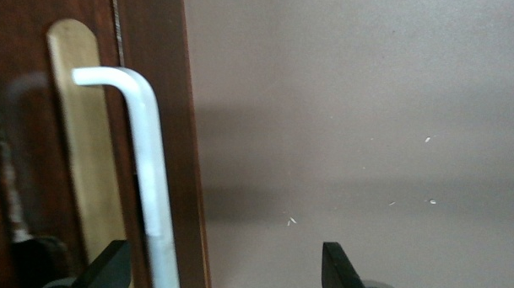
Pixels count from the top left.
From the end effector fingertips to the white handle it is 9.4 cm.
